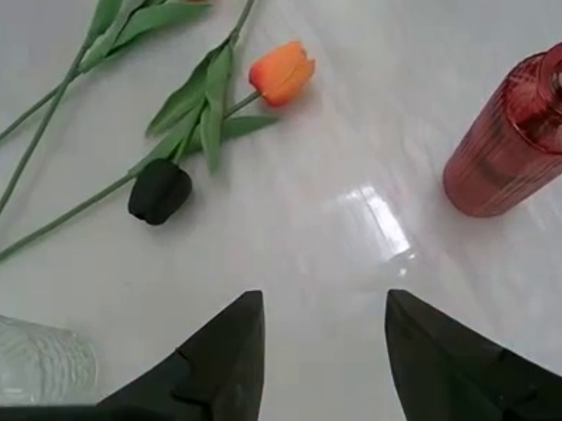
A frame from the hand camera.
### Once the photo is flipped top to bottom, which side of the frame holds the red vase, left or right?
right

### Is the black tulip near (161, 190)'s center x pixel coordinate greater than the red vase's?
no

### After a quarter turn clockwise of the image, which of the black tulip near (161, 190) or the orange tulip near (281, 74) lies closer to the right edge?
the orange tulip

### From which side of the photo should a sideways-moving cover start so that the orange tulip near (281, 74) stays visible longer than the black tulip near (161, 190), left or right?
left

